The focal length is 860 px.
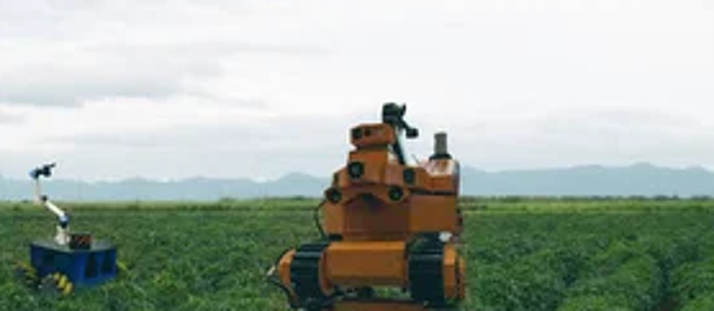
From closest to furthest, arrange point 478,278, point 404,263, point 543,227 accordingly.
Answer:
point 404,263 < point 478,278 < point 543,227

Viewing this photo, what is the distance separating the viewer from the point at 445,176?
15645 millimetres

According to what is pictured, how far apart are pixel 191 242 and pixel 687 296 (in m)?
20.0

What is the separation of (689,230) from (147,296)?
31618 millimetres

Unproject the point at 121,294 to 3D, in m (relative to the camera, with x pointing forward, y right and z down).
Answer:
(16.20, -4.42, 2.61)

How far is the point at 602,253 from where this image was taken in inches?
1105

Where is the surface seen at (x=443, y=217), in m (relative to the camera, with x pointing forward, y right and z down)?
(15.41, 1.54, 1.10)

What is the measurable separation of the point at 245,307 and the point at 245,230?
104 feet

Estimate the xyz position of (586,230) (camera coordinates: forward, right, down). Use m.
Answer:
(43.78, 11.66, 3.78)

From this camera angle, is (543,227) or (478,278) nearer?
(478,278)

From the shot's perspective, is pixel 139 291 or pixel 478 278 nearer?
pixel 139 291

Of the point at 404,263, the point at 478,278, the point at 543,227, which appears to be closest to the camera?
the point at 404,263

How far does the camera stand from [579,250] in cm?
2885

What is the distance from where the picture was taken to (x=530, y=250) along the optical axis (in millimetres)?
31221

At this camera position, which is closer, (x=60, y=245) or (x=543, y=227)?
(x=60, y=245)

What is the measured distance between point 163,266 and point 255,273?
135 inches

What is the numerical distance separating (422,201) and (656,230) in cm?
2965

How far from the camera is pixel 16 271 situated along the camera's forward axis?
2066cm

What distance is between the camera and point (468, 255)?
29330 mm

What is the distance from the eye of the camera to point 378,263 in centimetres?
1401

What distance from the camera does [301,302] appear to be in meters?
14.8

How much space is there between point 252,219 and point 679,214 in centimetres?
3053

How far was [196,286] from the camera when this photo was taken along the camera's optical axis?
21.7m
